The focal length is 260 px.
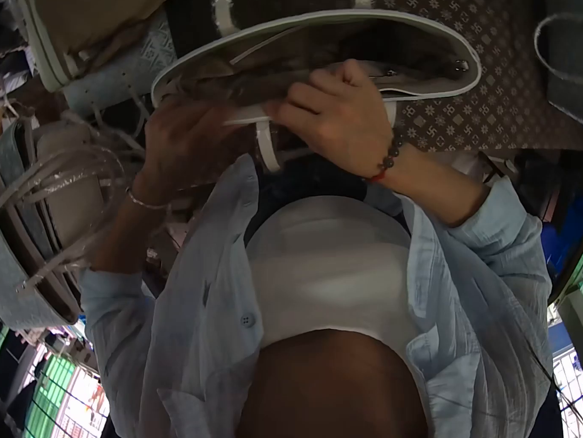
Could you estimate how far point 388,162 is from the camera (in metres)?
0.224

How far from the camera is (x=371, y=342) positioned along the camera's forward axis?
15.5 cm

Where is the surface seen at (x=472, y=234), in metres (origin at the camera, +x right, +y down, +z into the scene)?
(0.192, 0.015, 0.231)

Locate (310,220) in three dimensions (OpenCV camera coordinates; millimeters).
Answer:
(23, 2, 309)

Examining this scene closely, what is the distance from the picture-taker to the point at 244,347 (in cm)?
16.5

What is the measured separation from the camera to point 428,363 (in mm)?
131

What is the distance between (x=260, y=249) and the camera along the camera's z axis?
330mm

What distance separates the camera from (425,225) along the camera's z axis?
7.50 inches

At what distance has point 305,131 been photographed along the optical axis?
0.216 metres

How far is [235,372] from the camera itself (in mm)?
148

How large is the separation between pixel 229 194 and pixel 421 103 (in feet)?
1.343

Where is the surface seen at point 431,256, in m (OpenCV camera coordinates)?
(0.105, 0.028, 0.176)

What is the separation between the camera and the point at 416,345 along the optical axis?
13.7 cm

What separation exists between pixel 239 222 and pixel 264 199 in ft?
0.475

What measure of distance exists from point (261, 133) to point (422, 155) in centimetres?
16.5
